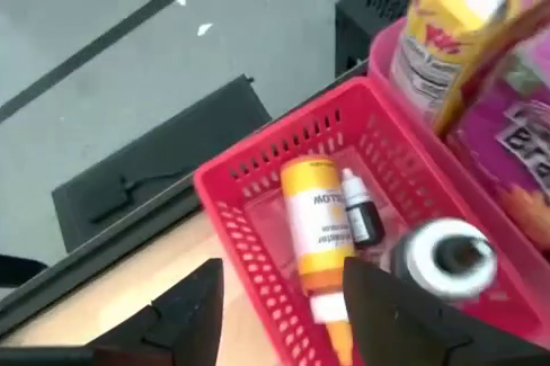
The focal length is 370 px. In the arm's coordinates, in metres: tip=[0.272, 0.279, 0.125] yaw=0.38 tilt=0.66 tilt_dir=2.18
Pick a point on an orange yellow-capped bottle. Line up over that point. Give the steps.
Orange yellow-capped bottle: at (310, 179)
Where the gripper would land: (301, 293)
Error right in the image ≈ 0.011 m
Error up in the image ≈ 0.061 m
Image right, in the arm's axes = (cos(yaw), sin(yaw)) = (cos(0.38), sin(0.38)) = (0.929, 0.371)
Image up, in the arm's axes = (-sin(yaw), cos(yaw)) = (-0.371, 0.929)
Move = error right × image right + error up × image up = 0.011 × (0.929, 0.371) + 0.061 × (-0.371, 0.929) = (-0.012, 0.061) m
New position = tip + move = (0.272, 0.279) + (-0.012, 0.061) = (0.260, 0.340) m
Length of the move = √((-0.012)² + 0.061²) = 0.062 m
Already lined up (within 0.02 m)? 0.062 ≥ 0.02, so no
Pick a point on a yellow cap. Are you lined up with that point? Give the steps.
Yellow cap: at (338, 328)
Where the gripper would land: (301, 293)
Error right in the image ≈ 0.020 m
Error up in the image ≈ -0.020 m
Image right, in the arm's axes = (cos(yaw), sin(yaw)) = (cos(0.38), sin(0.38)) = (0.929, 0.371)
Image up, in the arm's axes = (-sin(yaw), cos(yaw)) = (-0.371, 0.929)
Move = error right × image right + error up × image up = 0.020 × (0.929, 0.371) + (-0.020) × (-0.371, 0.929) = (0.026, -0.011) m
New position = tip + move = (0.272, 0.279) + (0.026, -0.011) = (0.298, 0.268) m
Length of the move = √(0.026² + (-0.011)²) = 0.028 m
Lined up (within 0.02 m)? 0.028 ≥ 0.02, so no
